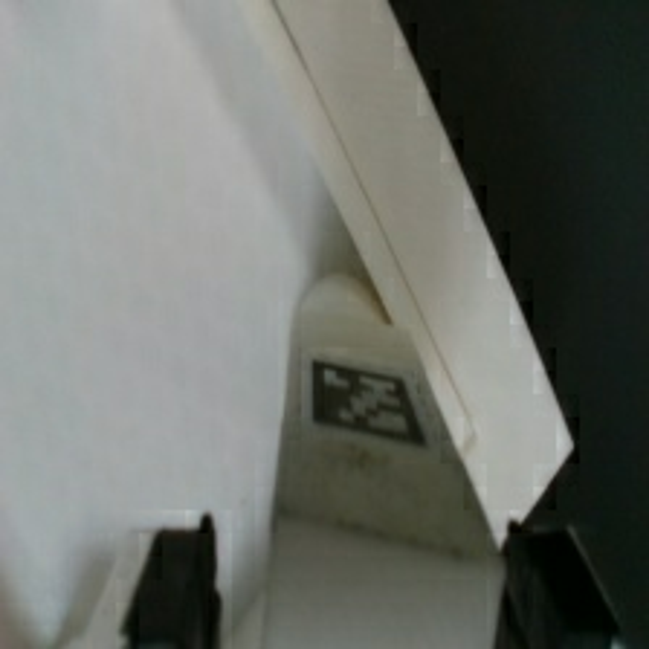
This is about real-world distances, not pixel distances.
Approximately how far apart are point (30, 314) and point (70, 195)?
0.083 feet

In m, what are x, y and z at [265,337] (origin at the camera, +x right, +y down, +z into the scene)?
(-0.020, 0.003, 0.145)

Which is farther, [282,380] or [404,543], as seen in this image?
[282,380]

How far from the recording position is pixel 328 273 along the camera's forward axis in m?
0.14

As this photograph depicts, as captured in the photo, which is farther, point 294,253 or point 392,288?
point 294,253

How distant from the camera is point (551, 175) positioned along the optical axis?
145 mm

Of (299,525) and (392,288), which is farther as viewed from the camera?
(392,288)

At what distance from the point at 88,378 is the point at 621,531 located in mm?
184

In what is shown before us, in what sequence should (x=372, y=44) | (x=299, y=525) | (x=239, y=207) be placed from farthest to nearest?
(x=239, y=207) > (x=372, y=44) > (x=299, y=525)

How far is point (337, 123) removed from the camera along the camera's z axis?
112 mm

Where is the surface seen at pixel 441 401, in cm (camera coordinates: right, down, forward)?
(3.1, 1.3, 12.4)

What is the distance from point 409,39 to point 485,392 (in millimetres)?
62

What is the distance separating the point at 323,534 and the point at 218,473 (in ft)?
0.32

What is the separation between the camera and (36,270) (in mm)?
139

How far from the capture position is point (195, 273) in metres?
0.14

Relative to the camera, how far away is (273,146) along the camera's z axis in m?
0.14

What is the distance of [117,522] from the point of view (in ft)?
0.50

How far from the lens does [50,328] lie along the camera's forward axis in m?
0.14

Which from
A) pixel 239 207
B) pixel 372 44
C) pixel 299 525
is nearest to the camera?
pixel 299 525

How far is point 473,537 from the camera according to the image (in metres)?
0.07

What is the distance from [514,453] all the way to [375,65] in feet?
0.23

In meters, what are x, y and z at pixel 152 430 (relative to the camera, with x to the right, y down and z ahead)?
(-0.057, 0.020, 0.148)

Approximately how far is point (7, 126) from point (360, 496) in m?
0.13
